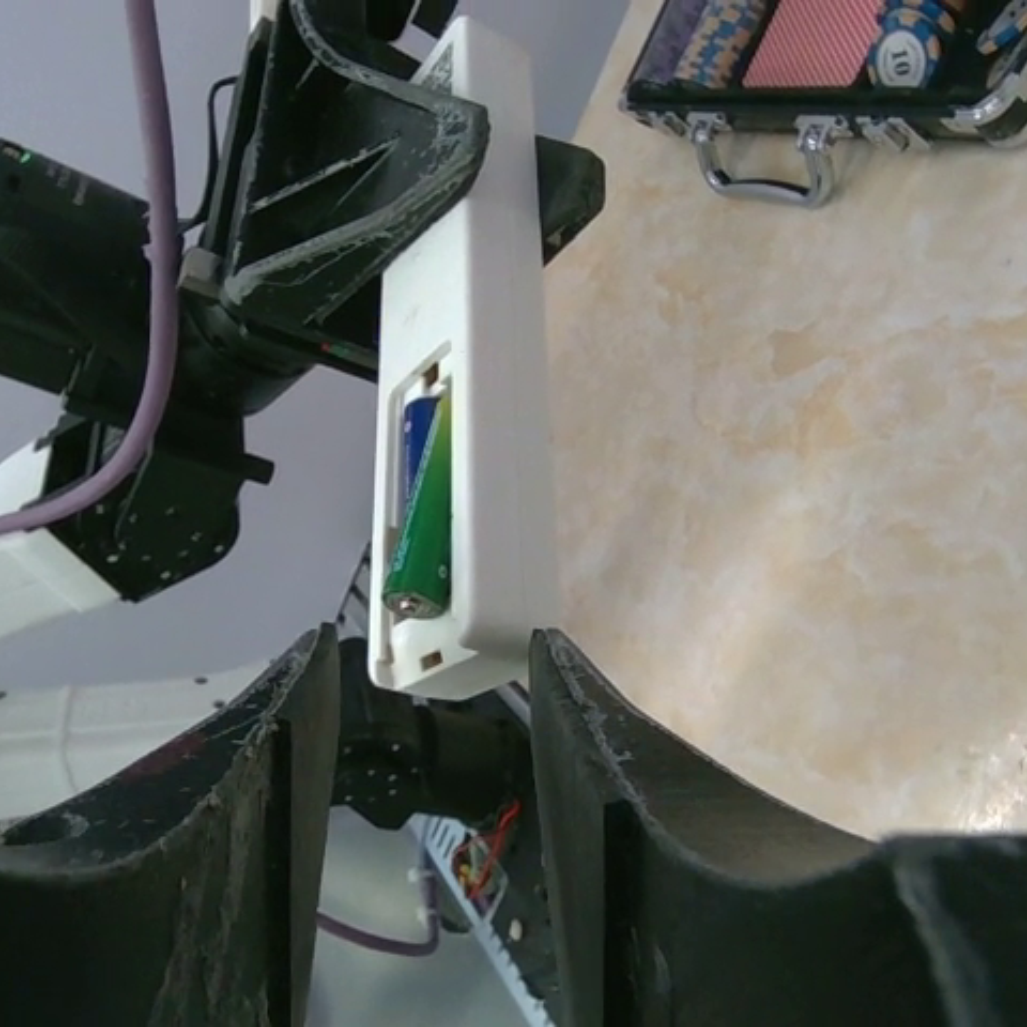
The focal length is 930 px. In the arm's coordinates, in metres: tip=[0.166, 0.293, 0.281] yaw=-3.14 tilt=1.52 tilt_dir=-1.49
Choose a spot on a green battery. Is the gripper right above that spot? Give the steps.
Green battery: pixel (416, 587)
Where the gripper would land: (459, 655)
Gap right in the image: about -0.003 m
Gap up in the image: about 0.013 m
Image right, in the arm's axes = (cos(yaw), sin(yaw)) = (cos(-3.14), sin(-3.14)) = (-1.000, -0.002)
Image up, in the arm's axes = (-sin(yaw), cos(yaw)) = (0.002, -1.000)
Move = gap right * image right + gap up * image up = -0.003 * (-1.000, -0.002) + 0.013 * (0.002, -1.000) = (0.003, -0.013) m
Goal = tip + move = (0.166, 0.293) + (0.003, -0.013) = (0.169, 0.280) m
Distance to move = sqrt(0.003^2 + (-0.013)^2) = 0.013 m
Lined up (within 0.02 m)? 0.013 < 0.02, so yes
